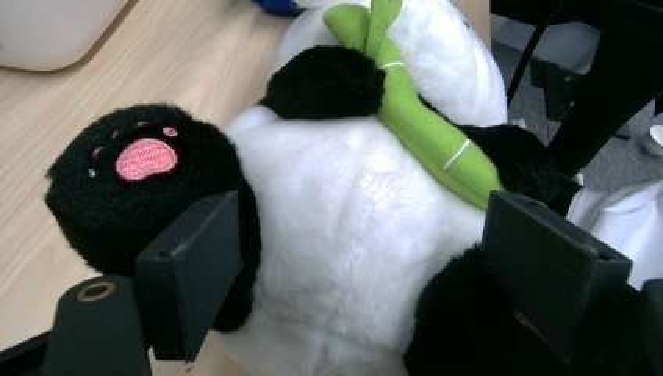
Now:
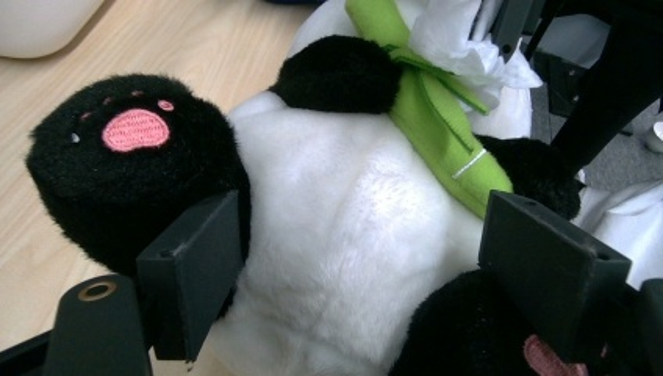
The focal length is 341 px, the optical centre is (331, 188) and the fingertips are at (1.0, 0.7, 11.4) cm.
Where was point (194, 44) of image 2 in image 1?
[202, 55]
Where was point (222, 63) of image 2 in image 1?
[230, 72]
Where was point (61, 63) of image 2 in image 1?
[77, 75]
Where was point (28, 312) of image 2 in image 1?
[50, 309]
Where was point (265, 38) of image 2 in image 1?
[269, 47]
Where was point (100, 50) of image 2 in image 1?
[114, 62]
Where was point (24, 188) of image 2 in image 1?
[34, 205]
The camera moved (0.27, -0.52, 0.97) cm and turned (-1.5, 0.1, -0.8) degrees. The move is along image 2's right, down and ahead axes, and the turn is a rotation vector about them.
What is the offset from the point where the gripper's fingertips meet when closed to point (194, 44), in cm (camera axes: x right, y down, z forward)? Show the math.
In image 1: (202, 55)
Lens distortion: small
Without the rotation = (202, 55) rotated by (1.5, -0.1, 0.8) degrees = (202, 43)
Disparity in x = 202 − 194 = 8 px, too small to triangulate
Depth by eye ≈ 26.5 cm
Right of the camera = (x − centre x) × depth / focal length = (194 − 331) × 26.5 / 341 = -10.6 cm
Down from the camera = (y − centre y) × depth / focal length = (44 − 188) × 26.5 / 341 = -11.2 cm
From the fingertips = (right, down, depth) − fingertips = (-10.6, -11.2, 26.5) − (1.0, 0.7, 11.4) = (-11.6, -11.9, 15.1) cm
Between the fingers? no
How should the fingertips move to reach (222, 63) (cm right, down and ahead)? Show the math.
In image 1: (230, 72)
Lens distortion: small
Without the rotation = (230, 72) rotated by (1.5, -0.1, 0.8) degrees = (230, 60)
Disparity in x = 230 − 222 = 8 px, too small to triangulate
Depth by eye ≈ 26.0 cm
Right of the camera = (x − centre x) × depth / focal length = (222 − 331) × 26.0 / 341 = -8.3 cm
Down from the camera = (y − centre y) × depth / focal length = (63 − 188) × 26.0 / 341 = -9.5 cm
From the fingertips = (right, down, depth) − fingertips = (-8.3, -9.5, 26.0) − (1.0, 0.7, 11.4) = (-9.3, -10.2, 14.6) cm
Between the fingers? no
